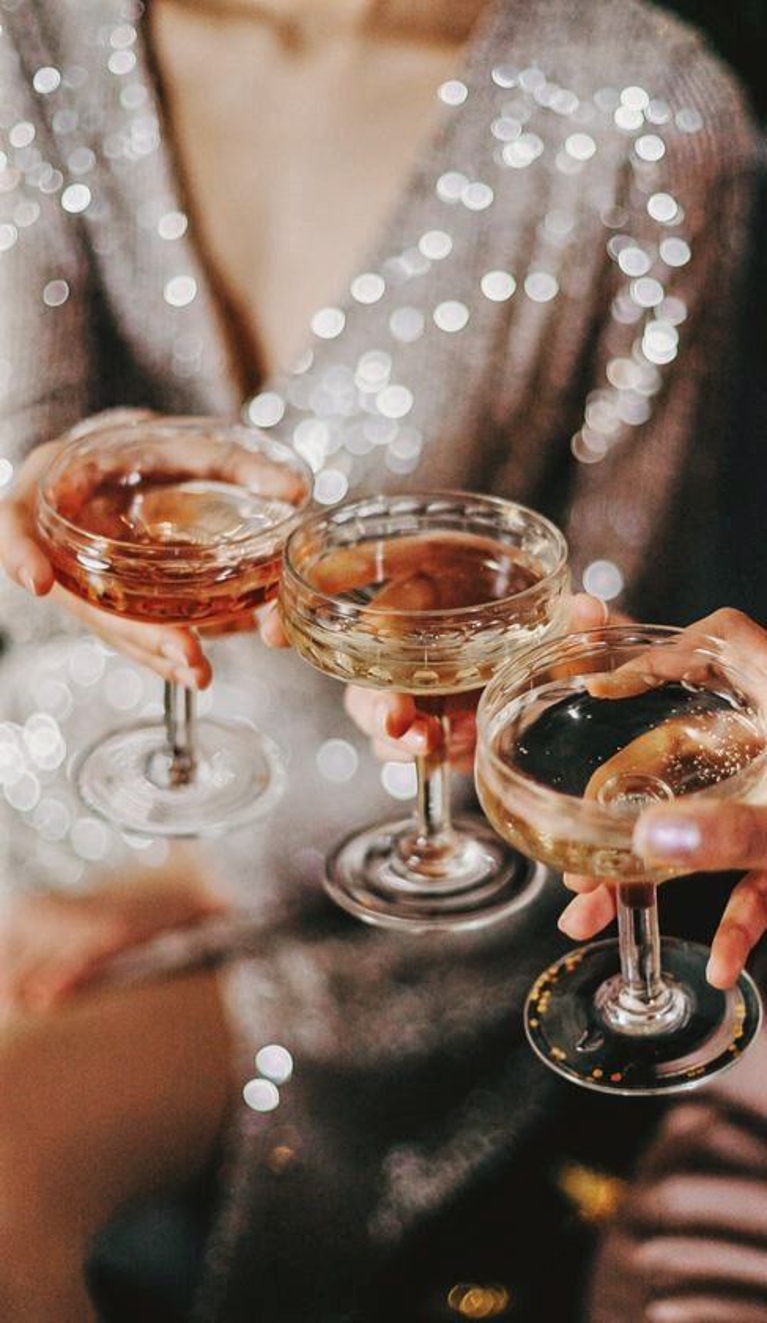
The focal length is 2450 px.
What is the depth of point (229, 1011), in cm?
76.0
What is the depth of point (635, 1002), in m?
0.743
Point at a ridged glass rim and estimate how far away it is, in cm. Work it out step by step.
Location: (419, 498)
Edges: (287, 548), (567, 552)
Span in the image = sqrt((567 - 287)^2 + (552 - 548)^2) = 280 px
Real span: about 9.4 cm
Depth = focal length * real span / span in the image = 2450 * 9.4 / 280 = 82.2 cm
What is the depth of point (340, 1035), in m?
0.755
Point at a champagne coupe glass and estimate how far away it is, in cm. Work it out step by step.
Location: (429, 649)
Edges: (419, 495), (429, 926)
Span in the image = sqrt((429 - 419)^2 + (926 - 495)^2) = 431 px
Real span: about 14.2 cm
Depth = focal length * real span / span in the image = 2450 * 14.2 / 431 = 80.7 cm
